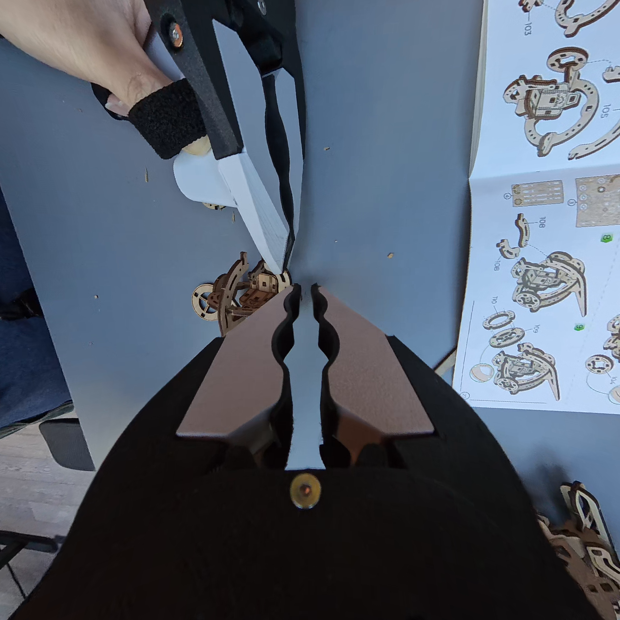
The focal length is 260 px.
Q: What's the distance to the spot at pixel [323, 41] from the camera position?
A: The camera is 14.8 cm from the spot at pixel [323, 41].
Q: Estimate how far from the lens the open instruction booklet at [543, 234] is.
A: Roughly 14.3 cm from the viewpoint.
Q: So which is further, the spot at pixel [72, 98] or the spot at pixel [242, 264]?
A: The spot at pixel [72, 98] lies farther out.
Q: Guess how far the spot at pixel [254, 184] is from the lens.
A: About 11.7 cm.
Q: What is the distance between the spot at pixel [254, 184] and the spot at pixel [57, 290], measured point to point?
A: roughly 23.2 cm
